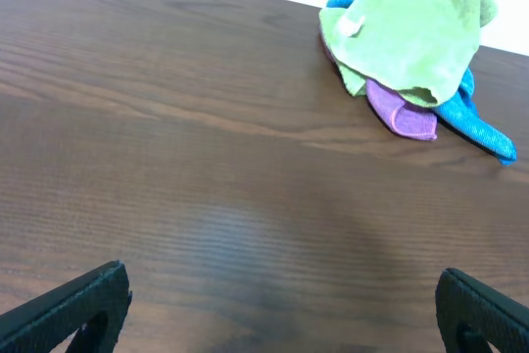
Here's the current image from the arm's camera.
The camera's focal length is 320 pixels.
Q: How far ahead of your fingertips is the green cloth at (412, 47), counting only the way the gripper faces?
A) 314 mm B) 501 mm C) 800 mm
A: A
Q: alignment move for the green cloth?
A) 148 mm right / 54 mm up B) 148 mm left / 54 mm up C) 148 mm right / 54 mm down D) 148 mm left / 54 mm down
A: A
